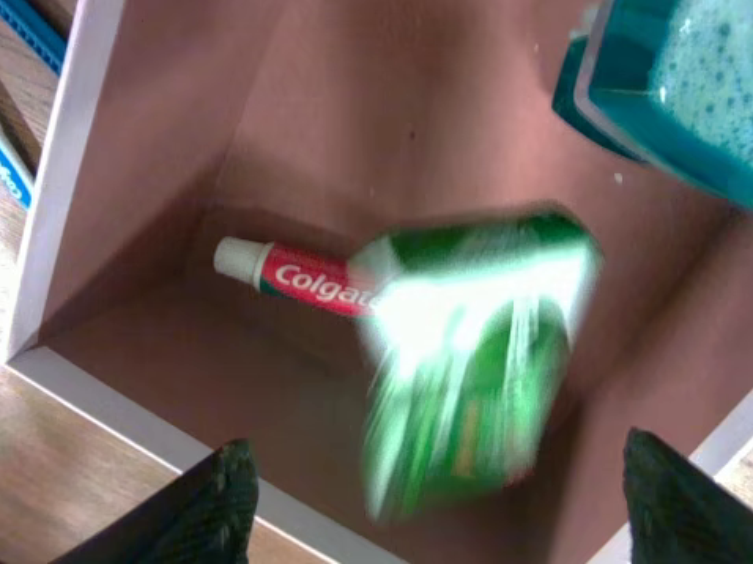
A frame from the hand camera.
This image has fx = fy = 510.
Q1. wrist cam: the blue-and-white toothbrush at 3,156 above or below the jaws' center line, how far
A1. Up by 1.0in

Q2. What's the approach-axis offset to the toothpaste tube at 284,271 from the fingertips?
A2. 4.8in

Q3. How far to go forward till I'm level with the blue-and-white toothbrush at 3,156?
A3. 6.5in

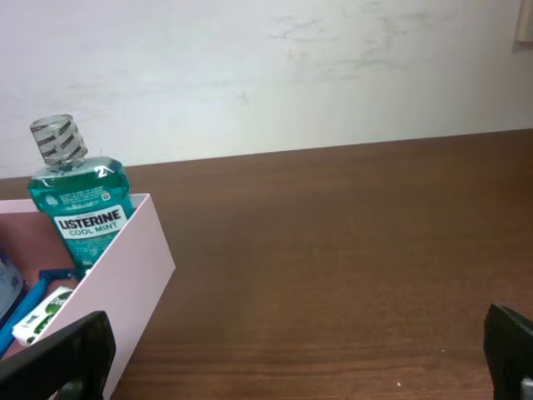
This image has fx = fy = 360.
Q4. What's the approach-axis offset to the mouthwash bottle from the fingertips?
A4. 8.0in

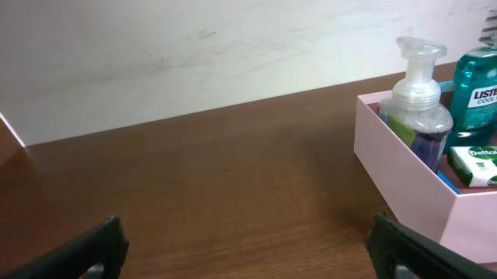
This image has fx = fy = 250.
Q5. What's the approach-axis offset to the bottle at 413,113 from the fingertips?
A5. 6.9in

